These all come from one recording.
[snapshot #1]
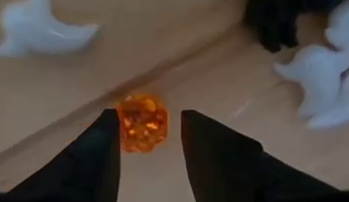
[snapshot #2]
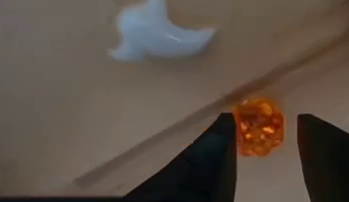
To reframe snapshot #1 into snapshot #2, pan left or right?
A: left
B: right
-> A
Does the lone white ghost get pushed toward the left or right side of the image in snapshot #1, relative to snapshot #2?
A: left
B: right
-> A
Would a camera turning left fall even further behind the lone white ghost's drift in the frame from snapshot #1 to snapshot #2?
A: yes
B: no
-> A
